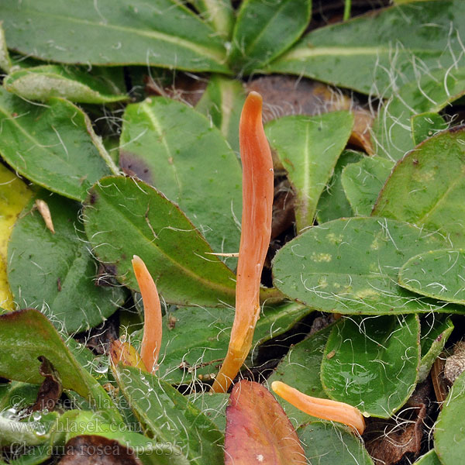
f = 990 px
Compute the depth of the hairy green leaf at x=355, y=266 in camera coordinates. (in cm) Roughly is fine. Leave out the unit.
13
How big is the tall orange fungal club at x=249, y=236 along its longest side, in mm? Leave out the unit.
34
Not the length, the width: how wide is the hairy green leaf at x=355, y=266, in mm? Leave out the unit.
12
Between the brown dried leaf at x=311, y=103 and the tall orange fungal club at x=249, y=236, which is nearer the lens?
tall orange fungal club
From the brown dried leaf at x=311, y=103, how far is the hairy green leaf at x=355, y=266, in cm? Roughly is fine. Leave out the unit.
4
